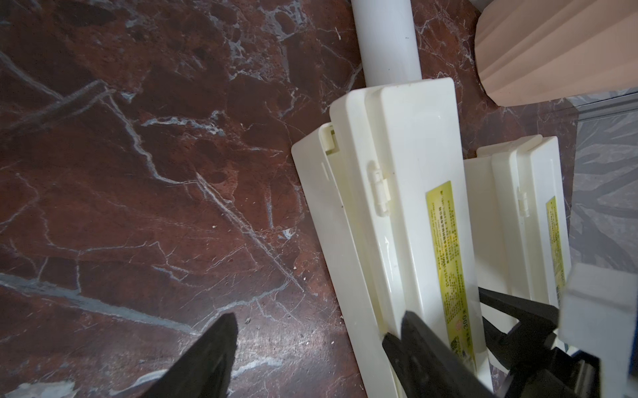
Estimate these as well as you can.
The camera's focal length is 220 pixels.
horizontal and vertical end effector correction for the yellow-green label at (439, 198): Right 0.088 metres, then up 0.015 metres
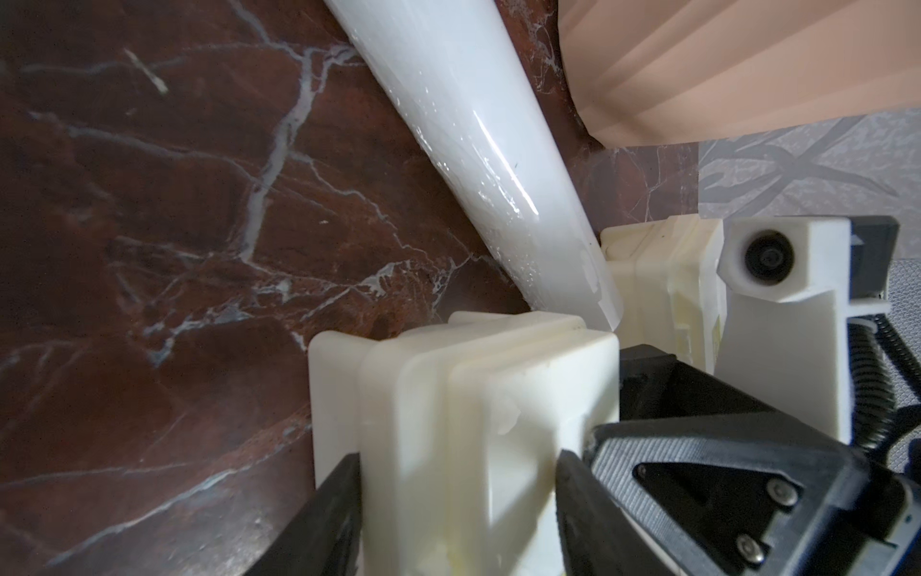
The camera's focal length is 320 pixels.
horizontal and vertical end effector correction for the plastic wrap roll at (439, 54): Left 0.007 metres, then up 0.105 metres
